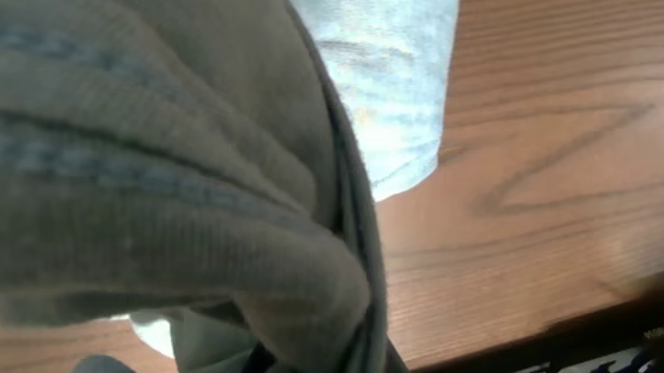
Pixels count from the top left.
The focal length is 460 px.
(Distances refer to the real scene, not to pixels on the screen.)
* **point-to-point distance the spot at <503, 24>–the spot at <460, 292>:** 18.3cm
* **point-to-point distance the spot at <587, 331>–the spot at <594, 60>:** 25.9cm
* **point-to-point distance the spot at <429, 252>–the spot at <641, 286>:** 21.2cm
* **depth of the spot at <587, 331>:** 39.4cm
